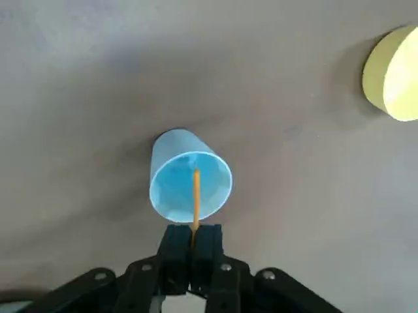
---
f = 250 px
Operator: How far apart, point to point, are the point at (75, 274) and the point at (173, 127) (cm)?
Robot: ~23.8 centimetres
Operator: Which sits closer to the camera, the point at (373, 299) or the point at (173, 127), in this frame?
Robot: the point at (173, 127)
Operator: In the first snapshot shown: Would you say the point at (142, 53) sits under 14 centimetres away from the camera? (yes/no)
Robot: no
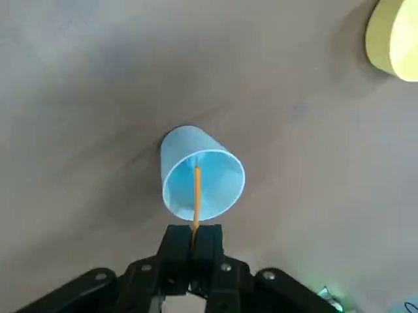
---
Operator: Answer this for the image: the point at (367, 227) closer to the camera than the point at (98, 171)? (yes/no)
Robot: no
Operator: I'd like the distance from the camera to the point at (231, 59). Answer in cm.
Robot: ~26.9 centimetres
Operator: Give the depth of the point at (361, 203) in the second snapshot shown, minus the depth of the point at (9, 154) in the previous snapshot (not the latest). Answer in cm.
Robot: 20.0 centimetres
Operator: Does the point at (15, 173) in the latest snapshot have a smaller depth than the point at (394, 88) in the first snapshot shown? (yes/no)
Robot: yes
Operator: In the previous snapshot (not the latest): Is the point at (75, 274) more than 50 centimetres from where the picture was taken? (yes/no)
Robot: no
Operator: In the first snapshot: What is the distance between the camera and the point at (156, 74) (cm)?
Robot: ~25.7 centimetres
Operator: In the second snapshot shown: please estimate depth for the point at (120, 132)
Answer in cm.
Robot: ~26.3 centimetres
